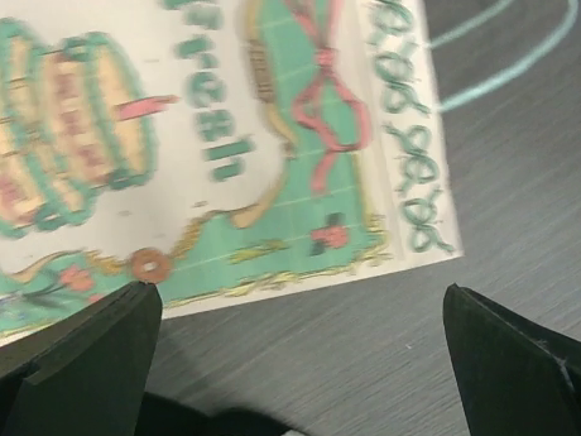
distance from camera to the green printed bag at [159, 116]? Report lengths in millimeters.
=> 226 mm
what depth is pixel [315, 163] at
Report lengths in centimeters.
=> 22.8 cm
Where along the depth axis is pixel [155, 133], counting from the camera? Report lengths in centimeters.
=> 22.8 cm
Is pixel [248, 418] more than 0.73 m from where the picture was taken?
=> no
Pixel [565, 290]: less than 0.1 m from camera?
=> no
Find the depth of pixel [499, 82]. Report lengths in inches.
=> 12.4 in
